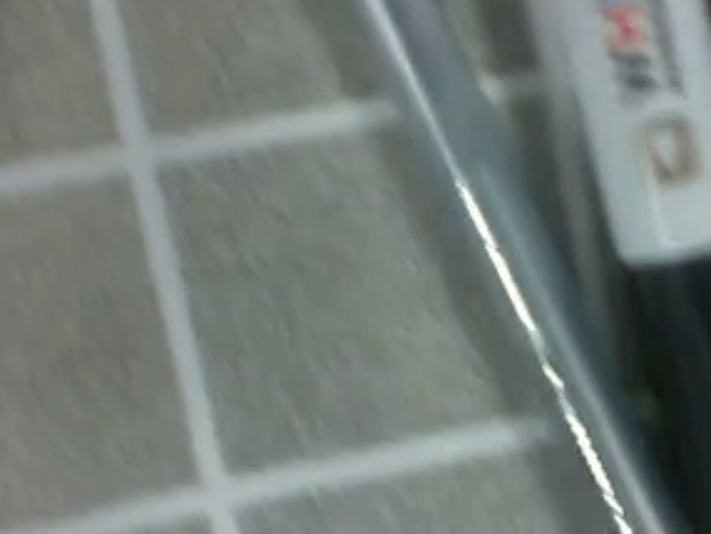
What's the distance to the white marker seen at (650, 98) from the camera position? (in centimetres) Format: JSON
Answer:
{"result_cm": 16.2}
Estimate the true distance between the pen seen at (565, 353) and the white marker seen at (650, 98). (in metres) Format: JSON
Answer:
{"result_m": 0.030}
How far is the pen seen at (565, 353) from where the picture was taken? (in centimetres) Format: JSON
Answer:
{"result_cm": 17.1}
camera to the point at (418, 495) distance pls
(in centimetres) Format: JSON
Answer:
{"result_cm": 17.5}
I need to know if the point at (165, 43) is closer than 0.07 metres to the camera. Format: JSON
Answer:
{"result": false}
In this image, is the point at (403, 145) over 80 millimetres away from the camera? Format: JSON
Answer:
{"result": true}
